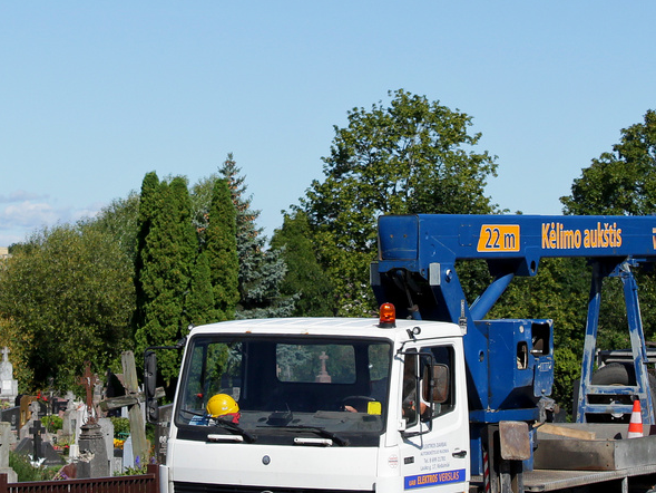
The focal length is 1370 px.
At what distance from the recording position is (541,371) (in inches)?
484

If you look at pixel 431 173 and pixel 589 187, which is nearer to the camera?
pixel 431 173

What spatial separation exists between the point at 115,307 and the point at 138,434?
1535 inches

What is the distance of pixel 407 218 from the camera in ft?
39.9

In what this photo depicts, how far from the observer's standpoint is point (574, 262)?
226ft

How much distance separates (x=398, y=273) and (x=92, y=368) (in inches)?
2121

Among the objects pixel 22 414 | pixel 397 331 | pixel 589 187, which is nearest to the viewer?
pixel 397 331

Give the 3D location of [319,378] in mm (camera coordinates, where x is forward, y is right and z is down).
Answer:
(11018, -71, 1063)

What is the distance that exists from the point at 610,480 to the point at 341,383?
3331 millimetres

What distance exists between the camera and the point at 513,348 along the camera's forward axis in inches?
470

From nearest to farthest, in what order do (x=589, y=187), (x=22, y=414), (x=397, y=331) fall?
(x=397, y=331) < (x=22, y=414) < (x=589, y=187)

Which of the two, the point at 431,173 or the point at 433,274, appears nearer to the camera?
the point at 433,274

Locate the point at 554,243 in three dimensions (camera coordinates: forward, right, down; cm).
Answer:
(1348, 224, -3)

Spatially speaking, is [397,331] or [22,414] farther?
[22,414]

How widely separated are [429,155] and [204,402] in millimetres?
41709

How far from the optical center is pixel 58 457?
1174 inches

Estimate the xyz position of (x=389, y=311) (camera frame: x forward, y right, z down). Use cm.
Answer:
(1101, 49, 53)

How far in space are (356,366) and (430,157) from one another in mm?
41886

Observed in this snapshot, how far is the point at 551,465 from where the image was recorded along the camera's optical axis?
12840 mm

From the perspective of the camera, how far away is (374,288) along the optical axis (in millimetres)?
12414

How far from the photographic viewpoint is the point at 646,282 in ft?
197

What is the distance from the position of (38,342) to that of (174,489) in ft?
184

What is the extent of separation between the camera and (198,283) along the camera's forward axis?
154ft
